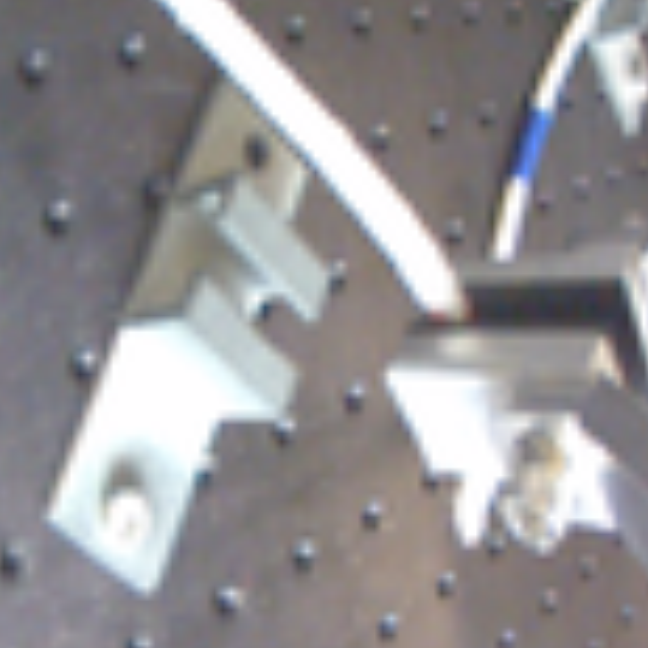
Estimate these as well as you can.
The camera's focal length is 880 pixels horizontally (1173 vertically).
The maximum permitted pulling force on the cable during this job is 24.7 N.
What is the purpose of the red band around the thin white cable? The band around the thin white cable is blue rather than red, and its purpose cannot be determined from the photo.
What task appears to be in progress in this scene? The task appears to involve handling or routing a white cable near metal fixtures on a perforated board, although the exact goal is not certain.
Given the surface at (189, 450) and the surface at (12, 618), return the one closer to the camera. surface at (12, 618)
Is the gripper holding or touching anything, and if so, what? No gripper fingers can be clearly identified in the view, so it cannot be confirmed that anything is being held or touched.
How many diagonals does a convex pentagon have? A convex pentagon has five diagonals.
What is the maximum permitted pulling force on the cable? 24.7 N
